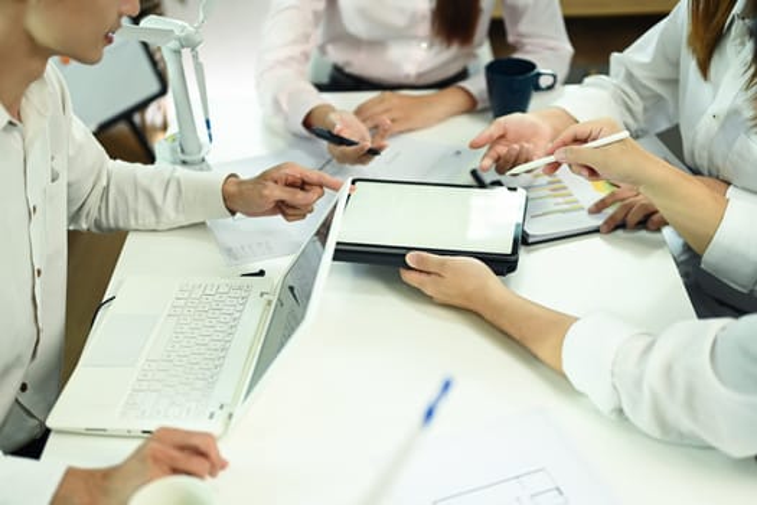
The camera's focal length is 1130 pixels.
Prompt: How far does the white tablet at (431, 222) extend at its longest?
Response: about 0.8 ft

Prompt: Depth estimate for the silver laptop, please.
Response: about 4.8 ft

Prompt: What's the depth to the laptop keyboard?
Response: about 4.7 ft

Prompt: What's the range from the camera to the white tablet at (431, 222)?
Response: about 5.3 ft

